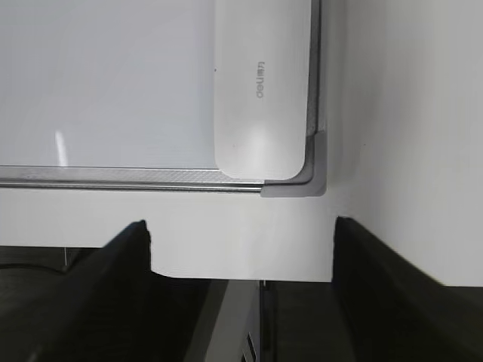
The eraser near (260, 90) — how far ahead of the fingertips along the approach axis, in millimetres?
~152mm.
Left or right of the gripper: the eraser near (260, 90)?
Right.
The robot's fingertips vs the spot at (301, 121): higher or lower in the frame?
Lower.
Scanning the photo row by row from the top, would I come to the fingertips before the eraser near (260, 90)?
No.
